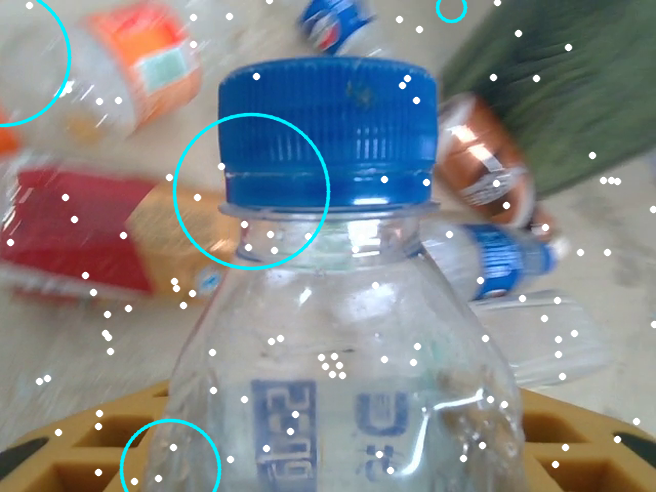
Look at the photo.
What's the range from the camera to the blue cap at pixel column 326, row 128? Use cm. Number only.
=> 6.1
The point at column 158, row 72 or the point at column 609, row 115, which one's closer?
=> point at column 158, row 72
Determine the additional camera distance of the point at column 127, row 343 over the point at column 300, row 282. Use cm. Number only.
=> 12.6
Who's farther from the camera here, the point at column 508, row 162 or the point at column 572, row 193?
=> point at column 572, row 193
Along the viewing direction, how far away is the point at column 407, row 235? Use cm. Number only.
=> 6.9
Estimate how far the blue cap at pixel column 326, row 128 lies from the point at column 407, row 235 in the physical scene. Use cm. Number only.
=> 2.3
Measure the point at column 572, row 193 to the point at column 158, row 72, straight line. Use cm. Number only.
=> 44.4
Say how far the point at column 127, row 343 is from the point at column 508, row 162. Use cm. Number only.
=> 29.1
